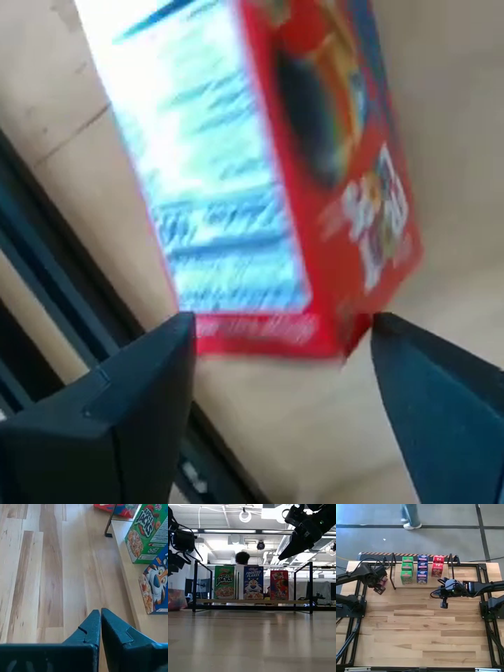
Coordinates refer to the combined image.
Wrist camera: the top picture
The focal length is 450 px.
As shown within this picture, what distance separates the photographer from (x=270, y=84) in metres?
0.087

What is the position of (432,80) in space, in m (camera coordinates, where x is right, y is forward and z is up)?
(0.058, 0.146, 0.055)

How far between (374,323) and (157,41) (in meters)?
0.076

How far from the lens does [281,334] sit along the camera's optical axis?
9.7 cm

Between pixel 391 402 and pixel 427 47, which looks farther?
pixel 427 47

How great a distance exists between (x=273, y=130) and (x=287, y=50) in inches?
0.70

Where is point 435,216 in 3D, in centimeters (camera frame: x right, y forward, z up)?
(6.3, 15.7, 1.2)

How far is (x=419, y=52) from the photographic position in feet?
0.473

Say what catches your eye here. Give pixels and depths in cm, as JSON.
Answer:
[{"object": "glossy red cardboard cereal box", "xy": [275, 182], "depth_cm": 9.0}]

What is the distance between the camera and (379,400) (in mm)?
179

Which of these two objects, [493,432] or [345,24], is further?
[345,24]

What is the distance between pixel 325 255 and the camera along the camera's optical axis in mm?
95

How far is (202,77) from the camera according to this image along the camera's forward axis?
0.088 meters

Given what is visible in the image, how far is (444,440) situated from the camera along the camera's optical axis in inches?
2.97

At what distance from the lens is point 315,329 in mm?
94

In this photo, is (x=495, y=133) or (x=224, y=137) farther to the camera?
(x=495, y=133)

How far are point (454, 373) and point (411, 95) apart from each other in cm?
10.4

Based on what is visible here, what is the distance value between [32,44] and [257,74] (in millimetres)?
129
